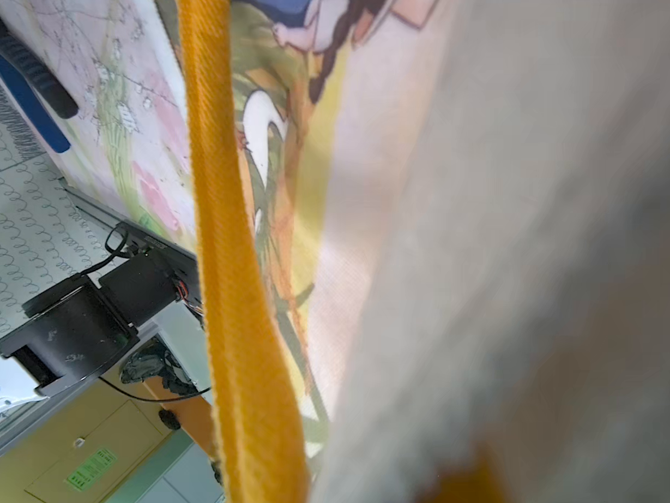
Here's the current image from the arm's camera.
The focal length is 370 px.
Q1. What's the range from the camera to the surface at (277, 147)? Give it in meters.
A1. Roughly 0.169 m from the viewpoint.

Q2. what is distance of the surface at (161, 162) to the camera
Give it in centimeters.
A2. 30.1 cm.

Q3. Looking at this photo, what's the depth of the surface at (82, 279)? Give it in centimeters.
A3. Roughly 37.9 cm from the viewpoint.

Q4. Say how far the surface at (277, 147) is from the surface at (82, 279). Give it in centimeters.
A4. 31.4 cm or so.

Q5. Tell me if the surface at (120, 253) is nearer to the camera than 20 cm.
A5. nope

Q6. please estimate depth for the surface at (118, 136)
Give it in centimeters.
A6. Looks like 33.0 cm.

